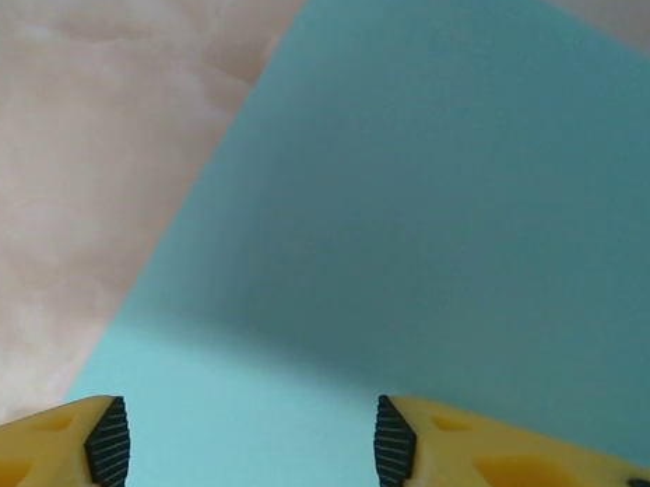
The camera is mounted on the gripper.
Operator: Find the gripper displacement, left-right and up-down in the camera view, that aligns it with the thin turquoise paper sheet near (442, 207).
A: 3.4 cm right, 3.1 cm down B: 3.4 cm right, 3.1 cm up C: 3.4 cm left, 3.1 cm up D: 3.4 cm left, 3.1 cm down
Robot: B
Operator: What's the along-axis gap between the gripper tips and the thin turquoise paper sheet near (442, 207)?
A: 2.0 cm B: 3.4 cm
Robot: A
